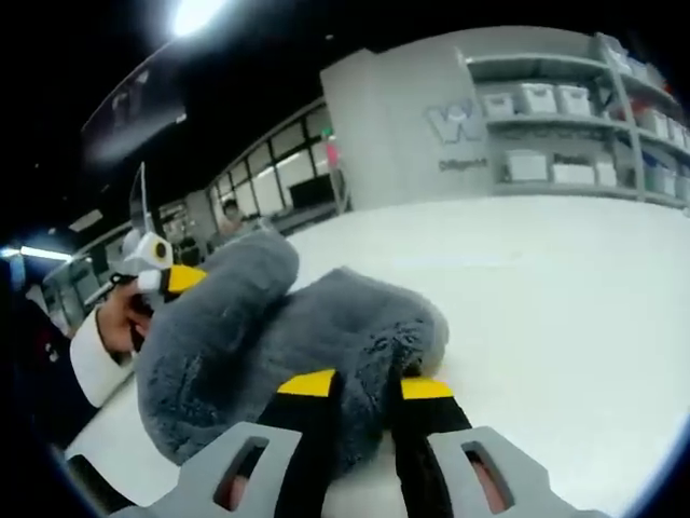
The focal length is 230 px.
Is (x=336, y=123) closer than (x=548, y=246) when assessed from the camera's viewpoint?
No

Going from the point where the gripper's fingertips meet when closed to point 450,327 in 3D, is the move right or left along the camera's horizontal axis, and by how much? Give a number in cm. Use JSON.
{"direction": "right", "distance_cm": 5.9}

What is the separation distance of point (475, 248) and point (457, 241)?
0.163 feet

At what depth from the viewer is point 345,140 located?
244.3 cm

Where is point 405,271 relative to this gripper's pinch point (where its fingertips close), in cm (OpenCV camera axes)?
(4.7, -5.3, 15.7)

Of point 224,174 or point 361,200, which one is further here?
point 224,174

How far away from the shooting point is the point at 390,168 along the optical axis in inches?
95.54

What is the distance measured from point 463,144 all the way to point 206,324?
2613 mm

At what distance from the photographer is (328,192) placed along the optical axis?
3.378m

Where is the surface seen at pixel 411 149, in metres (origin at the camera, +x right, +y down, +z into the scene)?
(0.580, -1.337, 2.270)

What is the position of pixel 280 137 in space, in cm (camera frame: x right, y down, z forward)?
(-151.7, -254.8, 372.8)

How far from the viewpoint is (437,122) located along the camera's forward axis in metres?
2.014

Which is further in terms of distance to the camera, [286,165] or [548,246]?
[286,165]

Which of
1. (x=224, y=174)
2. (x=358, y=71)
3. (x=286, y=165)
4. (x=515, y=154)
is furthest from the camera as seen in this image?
(x=224, y=174)

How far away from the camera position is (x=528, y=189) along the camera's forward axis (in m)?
1.471

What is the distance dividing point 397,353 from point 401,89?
9.273 feet

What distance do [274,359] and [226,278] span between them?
65mm

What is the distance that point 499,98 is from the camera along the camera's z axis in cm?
123.2

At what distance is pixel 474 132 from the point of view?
1.866 m

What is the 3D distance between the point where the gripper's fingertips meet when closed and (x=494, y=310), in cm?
11.0

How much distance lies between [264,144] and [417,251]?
193.49 inches

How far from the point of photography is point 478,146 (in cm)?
192.1

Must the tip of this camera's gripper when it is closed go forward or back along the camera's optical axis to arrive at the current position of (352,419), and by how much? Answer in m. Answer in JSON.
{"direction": "back", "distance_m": 0.044}

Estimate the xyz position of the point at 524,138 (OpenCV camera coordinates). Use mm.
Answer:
(1657, -1311, 1574)

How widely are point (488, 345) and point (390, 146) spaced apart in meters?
2.616

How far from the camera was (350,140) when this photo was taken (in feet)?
7.956

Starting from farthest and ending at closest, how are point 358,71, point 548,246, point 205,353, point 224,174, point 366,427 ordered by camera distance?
point 224,174 → point 358,71 → point 548,246 → point 205,353 → point 366,427
